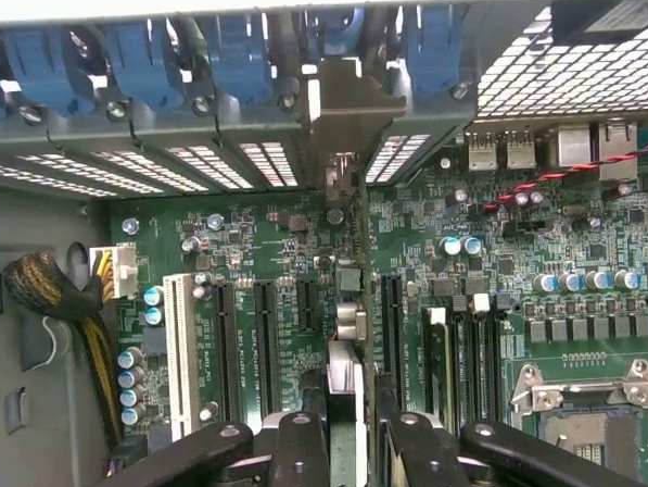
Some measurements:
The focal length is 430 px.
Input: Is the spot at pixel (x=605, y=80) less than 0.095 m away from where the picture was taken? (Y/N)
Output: N.
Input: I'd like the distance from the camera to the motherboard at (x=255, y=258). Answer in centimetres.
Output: 21.2 cm.
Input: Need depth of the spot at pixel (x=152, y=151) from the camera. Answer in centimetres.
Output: 11.9 cm.
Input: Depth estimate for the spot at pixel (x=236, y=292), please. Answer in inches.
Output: 8.3 in.
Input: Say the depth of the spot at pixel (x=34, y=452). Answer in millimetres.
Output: 160 mm.
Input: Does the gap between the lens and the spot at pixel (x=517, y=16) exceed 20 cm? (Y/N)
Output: N.
